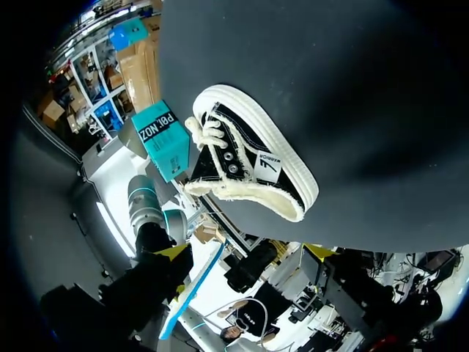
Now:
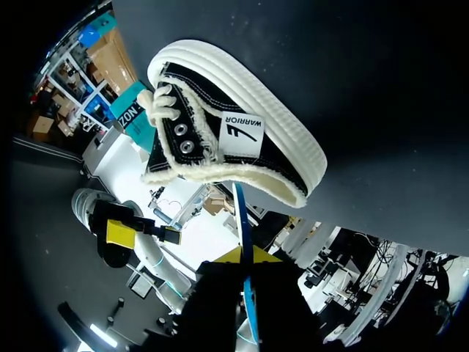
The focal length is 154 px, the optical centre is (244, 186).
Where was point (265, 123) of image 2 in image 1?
[282, 161]
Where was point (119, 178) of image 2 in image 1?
[112, 190]
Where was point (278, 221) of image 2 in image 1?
[266, 256]
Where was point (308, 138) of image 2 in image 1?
[308, 176]
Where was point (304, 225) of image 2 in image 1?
[291, 261]
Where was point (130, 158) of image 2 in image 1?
[127, 172]
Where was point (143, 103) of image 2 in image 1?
[191, 128]
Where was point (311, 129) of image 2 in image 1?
[310, 167]
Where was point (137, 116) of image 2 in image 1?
[158, 134]
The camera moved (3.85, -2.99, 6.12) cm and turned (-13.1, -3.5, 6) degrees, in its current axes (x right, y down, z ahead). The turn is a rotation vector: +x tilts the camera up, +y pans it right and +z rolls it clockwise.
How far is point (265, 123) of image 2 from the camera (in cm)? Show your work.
In image 1: (282, 161)
Lens distortion: too large to triangulate
Estimated depth ≈ 11.9 cm
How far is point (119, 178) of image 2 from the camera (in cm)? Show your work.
In image 1: (112, 190)
Lens distortion: too large to triangulate
Estimated depth ≈ 248.8 cm
